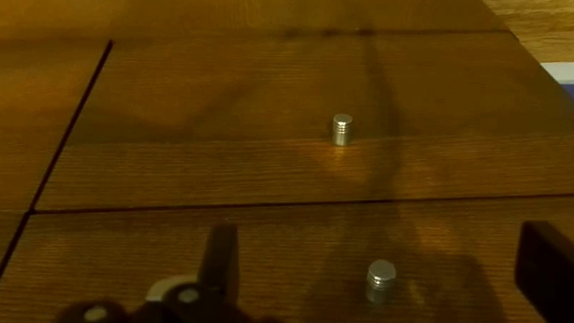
What's the depth to point x=570, y=137? Tell me briefly. -> The estimated depth of point x=570, y=137 from the camera is 0.340m.
Compute the depth of point x=440, y=69 in camera coordinates. Tell me briefly. -> The camera sees point x=440, y=69 at a depth of 0.417m.
Along the viewing direction, how far away is point x=318, y=139? Tell me briefly. -> The z-distance from the camera to point x=318, y=139 is 0.336m.
How far is point x=34, y=63 to point x=440, y=69? Tell me briefly. -> The distance of point x=34, y=63 from point x=440, y=69 is about 0.322m.
Guess how far point x=538, y=246 is from the lens. Tell me briefly. -> The photo places point x=538, y=246 at a depth of 0.149m.
which of point x=34, y=63 and point x=506, y=230 does the camera see from farther away
Use a full sentence. -> Of point x=34, y=63 and point x=506, y=230, the one sitting further away is point x=34, y=63.
Camera distance of point x=147, y=232? Tell me briefly. -> In camera coordinates, point x=147, y=232 has a depth of 0.264m.
